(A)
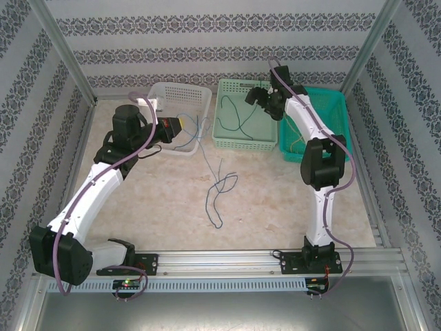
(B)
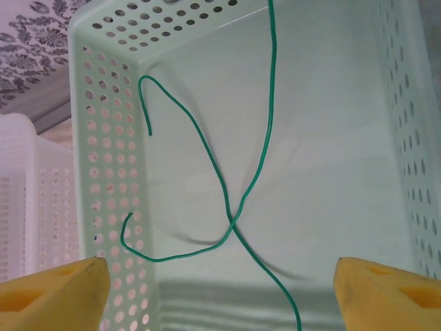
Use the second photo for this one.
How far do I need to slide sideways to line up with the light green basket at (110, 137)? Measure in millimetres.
left: 108 millimeters
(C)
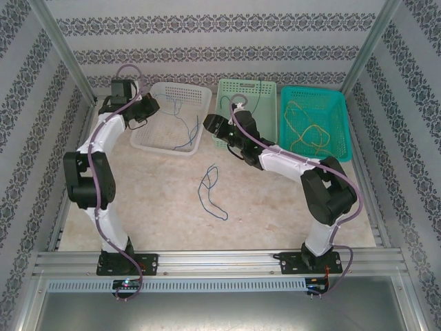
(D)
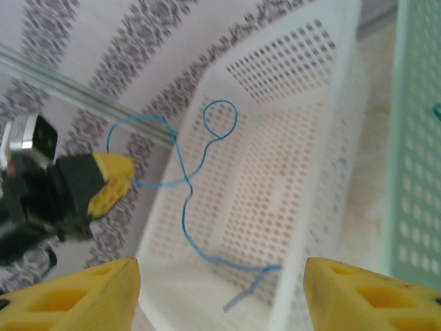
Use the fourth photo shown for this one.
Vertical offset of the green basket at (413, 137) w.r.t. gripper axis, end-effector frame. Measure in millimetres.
up: 11 millimeters
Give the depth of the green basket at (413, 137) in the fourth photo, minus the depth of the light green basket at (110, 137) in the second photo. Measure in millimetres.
-81 millimeters
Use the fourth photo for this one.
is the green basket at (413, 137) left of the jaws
nope
